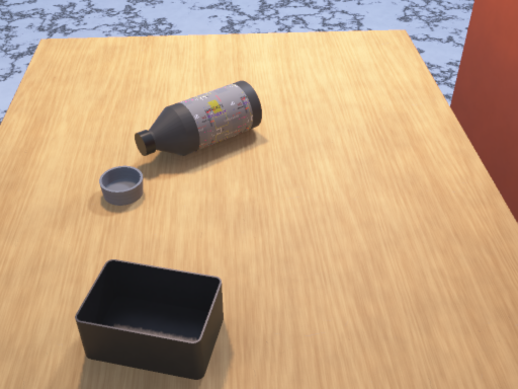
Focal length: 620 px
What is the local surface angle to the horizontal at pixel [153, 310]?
~0 degrees
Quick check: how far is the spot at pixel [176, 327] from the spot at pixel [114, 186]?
~0.23 m
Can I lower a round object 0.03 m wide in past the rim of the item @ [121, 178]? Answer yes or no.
Yes
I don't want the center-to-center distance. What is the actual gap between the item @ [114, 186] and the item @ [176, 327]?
~0.14 m
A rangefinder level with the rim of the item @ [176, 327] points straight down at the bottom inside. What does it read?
~0.05 m
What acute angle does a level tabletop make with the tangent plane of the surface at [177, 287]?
~90 degrees
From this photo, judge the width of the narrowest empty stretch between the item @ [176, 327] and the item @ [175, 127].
~0.20 m
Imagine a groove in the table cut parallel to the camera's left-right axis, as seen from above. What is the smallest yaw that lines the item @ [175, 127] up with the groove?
~36 degrees
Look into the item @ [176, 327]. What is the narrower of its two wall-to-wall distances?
~0.07 m
